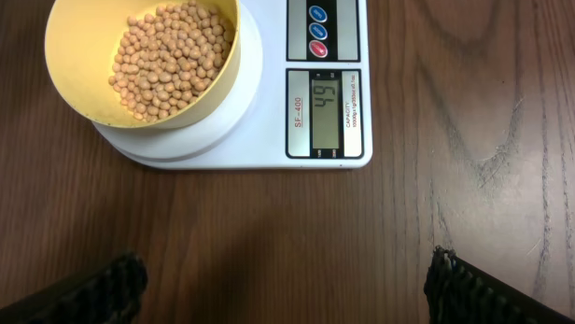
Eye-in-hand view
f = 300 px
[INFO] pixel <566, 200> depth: 8.0 in
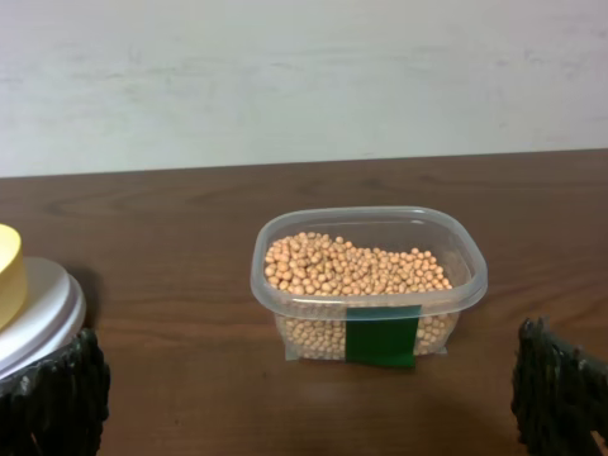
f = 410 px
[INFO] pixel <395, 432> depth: 9.8 in
